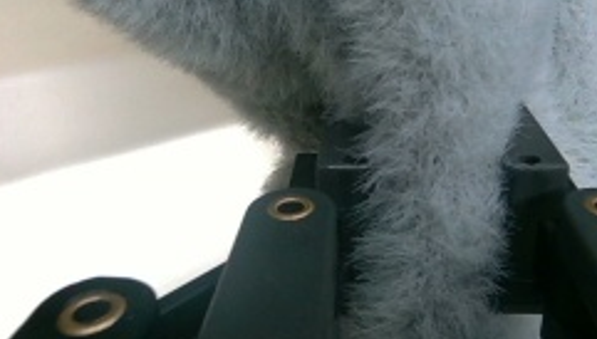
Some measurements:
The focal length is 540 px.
How far into the scene is pixel column 397, row 310, counting from the camera in centimeters? Number only. 8.4
Need the camera-distance difference: pixel column 38, row 226 minus pixel column 132, row 293. (Unit: centimeters) Number only. 18.8
Measure the straight-line distance from pixel column 189, row 186 to pixel column 521, row 253. (Unit: centimeters) Number only. 21.3
I need to know which of pixel column 521, row 253 and pixel column 189, row 186 is farther from the camera. pixel column 189, row 186
Need depth of pixel column 323, row 214 from the camera. (Unit: centimeters) Number only. 7.7
What depth would a depth sensor at the camera report for pixel column 521, row 283 in centimeters? Number only. 8.3
So how far is pixel column 38, row 226 from pixel column 521, row 283 in centimeters? Number only. 22.7
I'd like to know the distance between pixel column 397, row 310 and pixel column 323, row 214. (Unit: centimeters) Number only. 2.1
